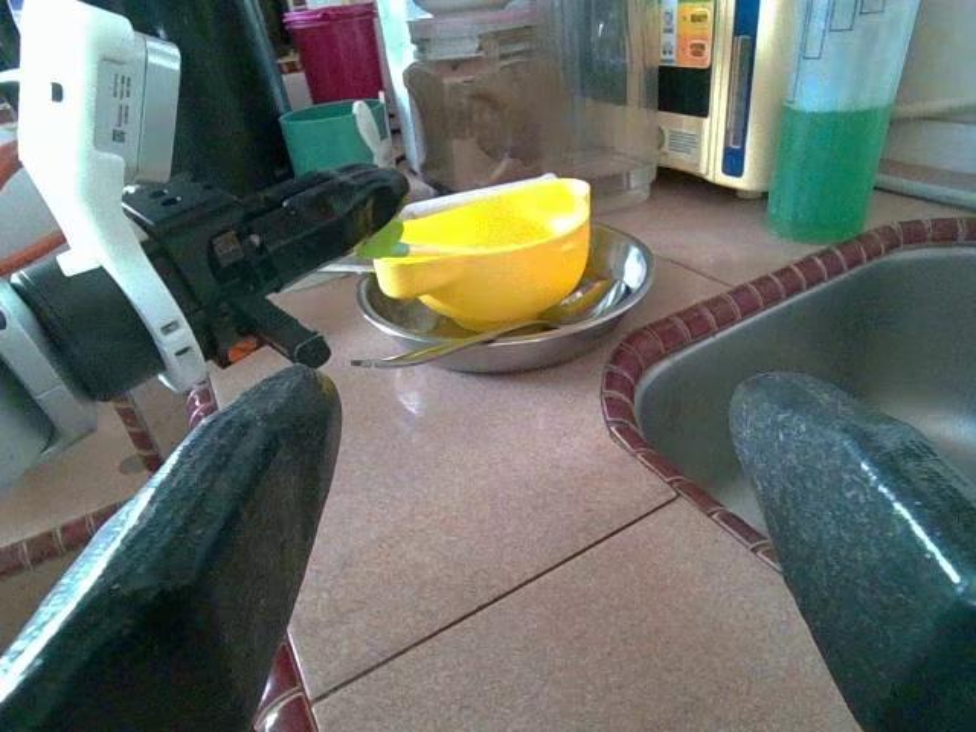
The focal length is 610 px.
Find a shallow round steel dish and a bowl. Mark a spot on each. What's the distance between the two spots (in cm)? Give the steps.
Shallow round steel dish: at (618, 258), depth ≈ 34.0 cm
Bowl: at (504, 281), depth ≈ 29.0 cm
Offset across the image ≈ 6.8 cm
Depth offset = 34.0 - 29.0 = 5.0 cm
Distance = √(offset across the image² + depth offset²) = √(6.8² + 5.0²) = 8.4 cm
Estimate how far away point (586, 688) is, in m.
0.170
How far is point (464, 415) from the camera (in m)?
0.284
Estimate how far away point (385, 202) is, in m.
0.251
